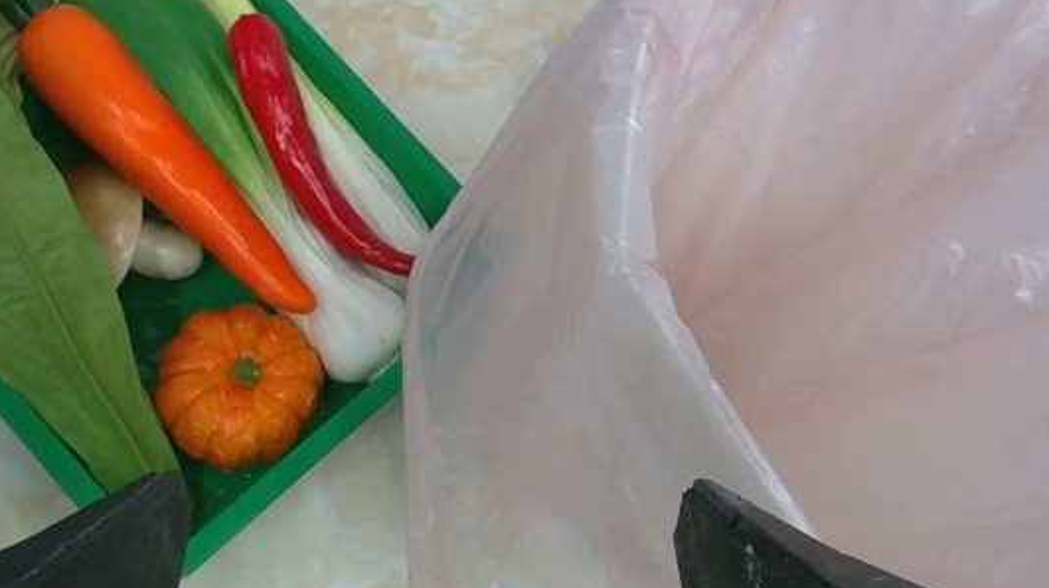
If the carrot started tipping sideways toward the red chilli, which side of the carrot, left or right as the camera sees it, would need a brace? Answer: Right.
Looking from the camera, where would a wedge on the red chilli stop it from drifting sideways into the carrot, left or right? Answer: Left.
